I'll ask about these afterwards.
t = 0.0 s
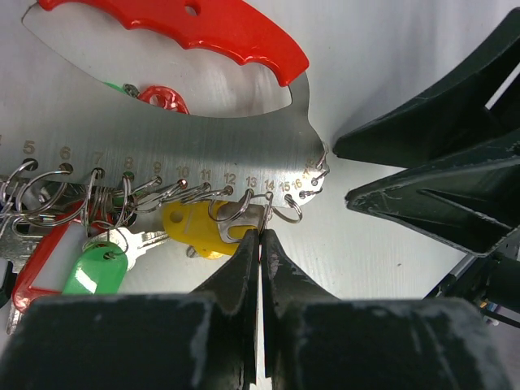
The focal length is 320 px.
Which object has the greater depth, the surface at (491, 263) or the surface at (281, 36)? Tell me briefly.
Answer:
The more distant is the surface at (491, 263).
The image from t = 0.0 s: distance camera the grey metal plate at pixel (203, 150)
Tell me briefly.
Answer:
I'd say 13.3 cm.
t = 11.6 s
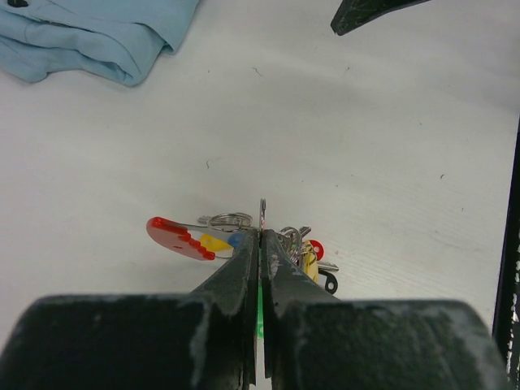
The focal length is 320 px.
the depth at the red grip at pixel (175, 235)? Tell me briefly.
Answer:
About 19.1 cm.
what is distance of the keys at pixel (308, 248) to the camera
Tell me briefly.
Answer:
It's about 29.4 cm away.
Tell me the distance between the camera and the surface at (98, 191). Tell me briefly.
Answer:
The surface at (98, 191) sits about 32.1 cm away.
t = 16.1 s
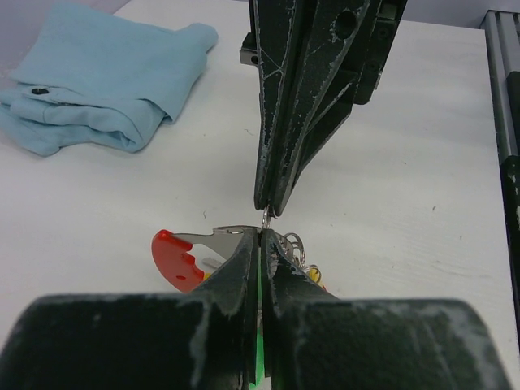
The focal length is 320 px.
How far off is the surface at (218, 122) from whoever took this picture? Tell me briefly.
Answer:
Approximately 43.3 cm.
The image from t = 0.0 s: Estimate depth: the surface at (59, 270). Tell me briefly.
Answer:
Approximately 11.5 cm.
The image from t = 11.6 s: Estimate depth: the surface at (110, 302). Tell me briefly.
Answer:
The depth is 3.5 cm.
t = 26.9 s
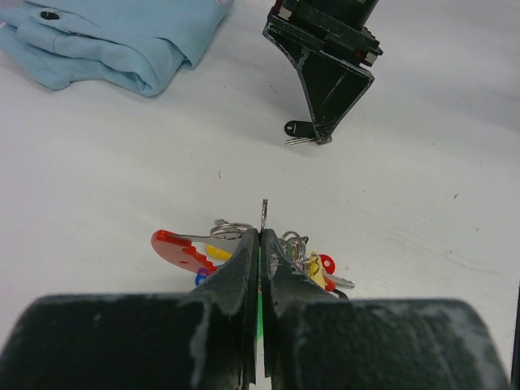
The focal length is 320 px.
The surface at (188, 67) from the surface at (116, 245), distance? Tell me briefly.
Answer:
It's about 23.7 cm.
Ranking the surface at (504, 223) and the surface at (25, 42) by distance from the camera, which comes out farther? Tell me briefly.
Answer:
The surface at (25, 42) is further.
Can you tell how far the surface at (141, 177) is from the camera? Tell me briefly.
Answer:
33.0 cm or so.
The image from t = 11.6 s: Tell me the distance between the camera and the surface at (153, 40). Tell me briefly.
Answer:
36.0 cm.
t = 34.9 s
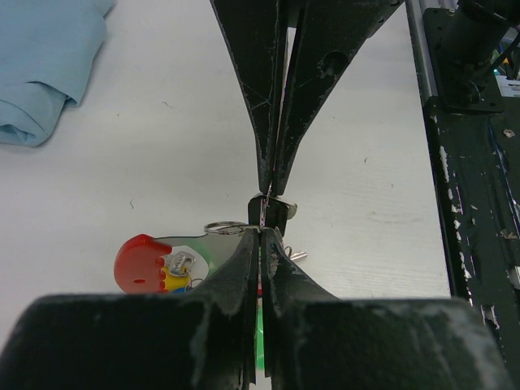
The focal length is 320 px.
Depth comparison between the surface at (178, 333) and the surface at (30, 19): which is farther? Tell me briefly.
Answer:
The surface at (30, 19), it's more distant.
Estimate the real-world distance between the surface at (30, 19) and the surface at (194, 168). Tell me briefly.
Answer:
Best guess: 28.8 cm.
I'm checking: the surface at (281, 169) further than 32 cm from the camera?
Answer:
no
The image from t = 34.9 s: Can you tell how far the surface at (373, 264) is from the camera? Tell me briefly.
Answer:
28.8 cm from the camera.
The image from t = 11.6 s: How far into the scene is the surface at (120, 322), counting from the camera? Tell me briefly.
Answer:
Its depth is about 3.4 cm.
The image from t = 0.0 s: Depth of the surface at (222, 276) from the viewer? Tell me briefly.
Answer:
9.1 cm, roughly.
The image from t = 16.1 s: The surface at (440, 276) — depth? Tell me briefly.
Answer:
The camera is 29.7 cm from the surface at (440, 276).
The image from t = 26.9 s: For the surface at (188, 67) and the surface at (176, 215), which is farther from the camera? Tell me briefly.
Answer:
Farther: the surface at (188, 67)
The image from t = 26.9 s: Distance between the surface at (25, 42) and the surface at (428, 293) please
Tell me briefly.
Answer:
Roughly 51.8 cm.
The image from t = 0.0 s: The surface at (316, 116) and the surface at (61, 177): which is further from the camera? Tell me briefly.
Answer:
I'd go with the surface at (316, 116).
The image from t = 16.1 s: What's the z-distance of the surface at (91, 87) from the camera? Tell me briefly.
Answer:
About 42.4 cm from the camera.
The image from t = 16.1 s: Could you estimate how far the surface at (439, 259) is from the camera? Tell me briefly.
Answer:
Its depth is about 30.7 cm.
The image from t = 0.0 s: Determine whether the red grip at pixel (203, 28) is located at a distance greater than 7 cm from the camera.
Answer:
yes
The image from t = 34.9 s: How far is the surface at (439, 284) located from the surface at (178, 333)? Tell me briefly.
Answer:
Somewhere around 30.4 cm.
